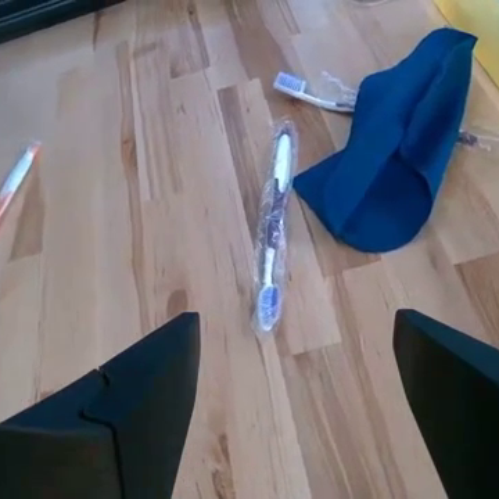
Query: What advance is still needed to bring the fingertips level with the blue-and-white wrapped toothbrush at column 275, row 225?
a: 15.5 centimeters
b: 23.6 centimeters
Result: b
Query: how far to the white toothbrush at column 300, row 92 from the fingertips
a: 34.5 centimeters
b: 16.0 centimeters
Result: a
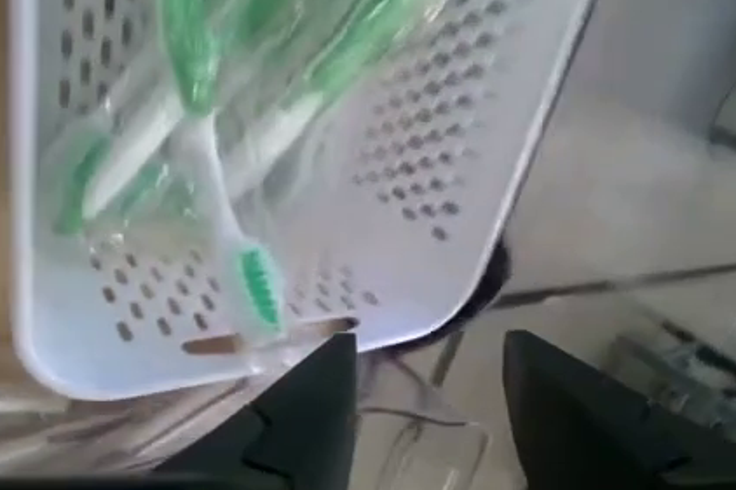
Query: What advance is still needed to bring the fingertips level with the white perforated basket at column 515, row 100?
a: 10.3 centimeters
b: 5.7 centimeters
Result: a
